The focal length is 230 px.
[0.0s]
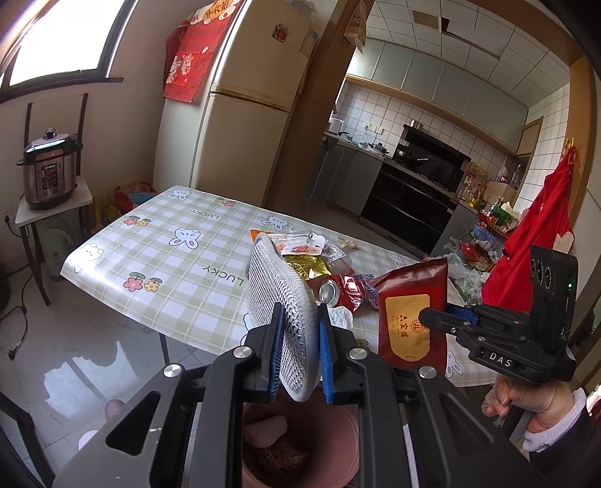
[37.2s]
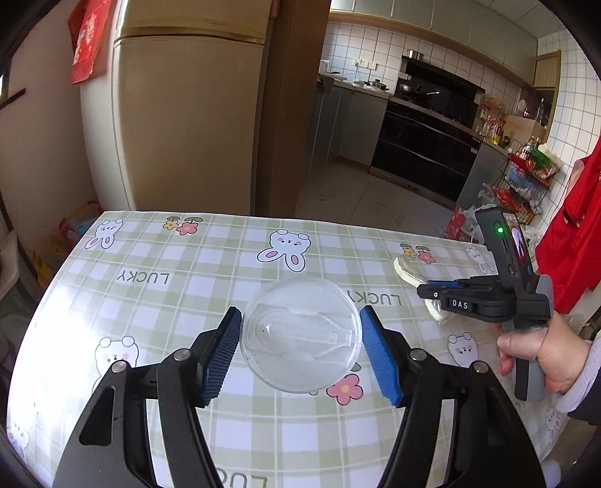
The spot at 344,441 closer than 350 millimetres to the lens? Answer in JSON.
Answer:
{"estimate": true}
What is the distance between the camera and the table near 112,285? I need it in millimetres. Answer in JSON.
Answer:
{"estimate_mm": 263}
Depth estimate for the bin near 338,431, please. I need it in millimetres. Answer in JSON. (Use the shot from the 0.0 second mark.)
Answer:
{"estimate_mm": 399}
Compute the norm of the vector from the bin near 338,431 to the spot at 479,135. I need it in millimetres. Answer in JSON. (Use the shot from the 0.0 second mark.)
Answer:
{"estimate_mm": 3029}
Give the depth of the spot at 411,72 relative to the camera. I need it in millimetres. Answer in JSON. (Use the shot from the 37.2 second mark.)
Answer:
{"estimate_mm": 1590}
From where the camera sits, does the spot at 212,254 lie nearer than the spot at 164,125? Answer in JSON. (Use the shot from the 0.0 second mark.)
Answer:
{"estimate": true}
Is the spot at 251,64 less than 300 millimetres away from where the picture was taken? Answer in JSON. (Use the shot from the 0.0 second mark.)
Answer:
{"estimate": false}
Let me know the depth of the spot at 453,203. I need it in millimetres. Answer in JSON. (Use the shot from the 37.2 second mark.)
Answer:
{"estimate_mm": 1804}
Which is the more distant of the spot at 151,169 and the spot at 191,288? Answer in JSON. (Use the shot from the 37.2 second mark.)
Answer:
{"estimate": "spot at 151,169"}
